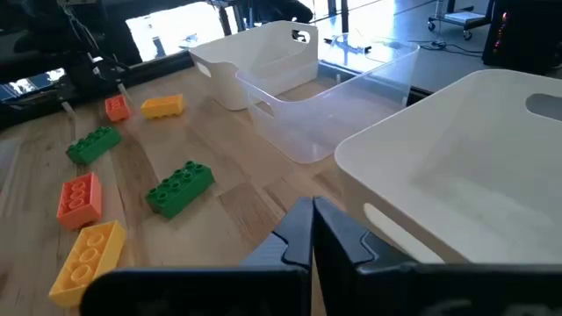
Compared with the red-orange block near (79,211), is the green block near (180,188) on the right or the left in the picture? right
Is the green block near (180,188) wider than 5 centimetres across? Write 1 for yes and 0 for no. 0
